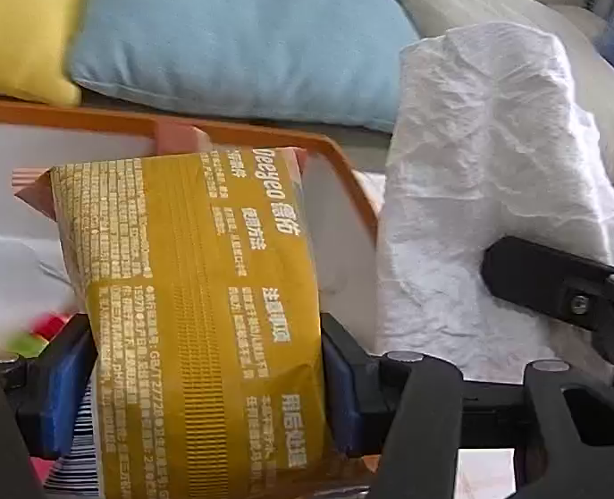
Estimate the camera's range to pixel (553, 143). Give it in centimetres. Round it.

Roughly 21 cm

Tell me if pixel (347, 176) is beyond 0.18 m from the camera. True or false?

True

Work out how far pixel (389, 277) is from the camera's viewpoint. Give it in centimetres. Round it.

Roughly 21 cm

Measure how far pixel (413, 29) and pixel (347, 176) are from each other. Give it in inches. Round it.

Roughly 16 in

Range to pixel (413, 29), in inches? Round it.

Roughly 31 in

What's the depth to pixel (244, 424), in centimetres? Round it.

Roughly 13 cm

